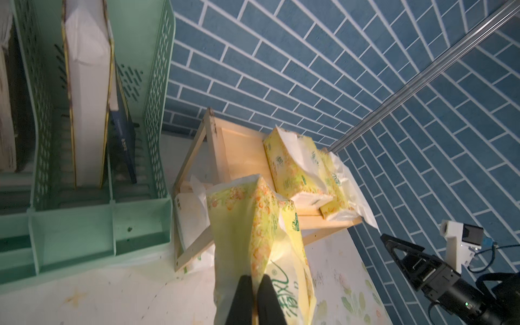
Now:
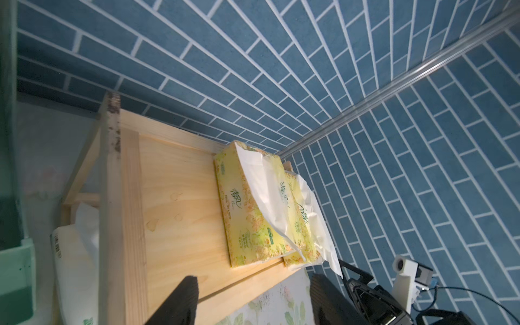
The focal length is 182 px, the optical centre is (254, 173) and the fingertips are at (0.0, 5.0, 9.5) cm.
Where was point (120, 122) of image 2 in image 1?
[214, 120]
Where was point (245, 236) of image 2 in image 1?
[286, 181]
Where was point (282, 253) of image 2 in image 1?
[313, 192]
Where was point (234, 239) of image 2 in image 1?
[280, 186]
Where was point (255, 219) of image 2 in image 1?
[292, 169]
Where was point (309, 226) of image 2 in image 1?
[342, 188]
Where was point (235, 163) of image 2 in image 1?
[277, 139]
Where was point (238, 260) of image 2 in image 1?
[283, 197]
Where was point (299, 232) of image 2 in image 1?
[330, 186]
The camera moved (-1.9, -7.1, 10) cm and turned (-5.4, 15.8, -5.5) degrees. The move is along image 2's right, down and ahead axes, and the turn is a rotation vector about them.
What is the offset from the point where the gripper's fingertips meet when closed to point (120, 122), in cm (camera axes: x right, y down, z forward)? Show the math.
In image 1: (214, 120)
Lens distortion: small
Without the rotation = (214, 120) rotated by (5.4, -15.8, 5.5) degrees = (161, 87)
Shift in x = 161 − 120 = 41 px
Pixels from centre = 161 − 254 = -93 px
Depth = (focal length × move right − pixels from centre × move ahead) / shift = (182 × (-1.9) − (-93) × 10) / 41 = (-345.8 − (-930)) / 41 = 584.2 / 41 = 14.2 cm
Right of the camera ≈ -10.4 cm
Down from the camera ≈ -3.8 cm
From the fingertips = (right, down, depth) − fingertips = (-10.4, -3.8, 14.2) − (0.0, 5.0, 9.5) = (-10.4, -8.8, 4.7) cm
If I closed now, would that point be between the fingertips? no
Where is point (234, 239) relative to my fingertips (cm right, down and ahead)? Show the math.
In image 1: (280, 186)
Lens distortion: small
Without the rotation = (280, 186) rotated by (5.4, -15.8, 5.5) degrees = (229, 169)
Shift in y = 169 − 239 = -70 px
Pixels from centre = 169 − 173 = -4 px
Depth = (focal length × move down − pixels from centre × move ahead) / shift = (182 × (-7.1) − (-4) × 10) / (-70) = (-1292.2 − (-40)) / (-70) = -1252.2 / (-70) = 17.9 cm
Right of the camera ≈ -1.9 cm
Down from the camera ≈ 6.1 cm
From the fingertips = (right, down, depth) − fingertips = (-1.9, 6.1, 17.9) − (0.0, 5.0, 9.5) = (-1.9, 1.1, 8.4) cm
If I closed now, would that point be between the fingertips? no
